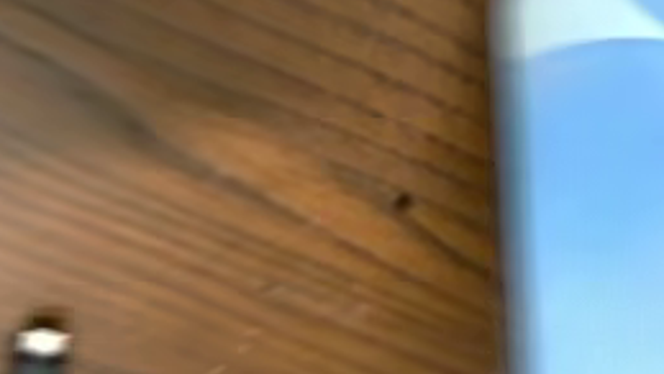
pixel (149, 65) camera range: 14.5 cm.
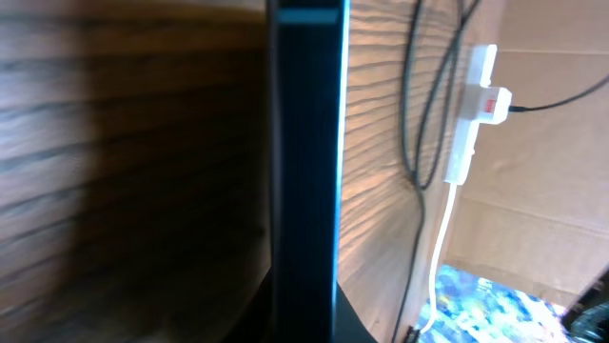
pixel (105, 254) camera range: 6.6 cm.
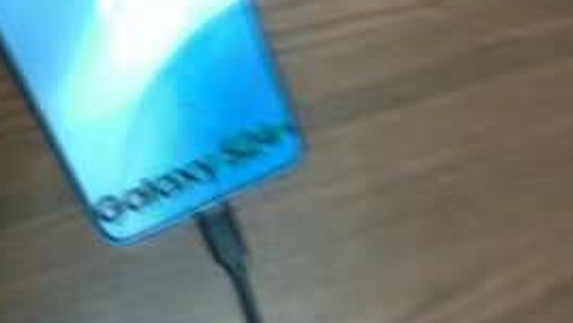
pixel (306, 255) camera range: 25.6 cm.
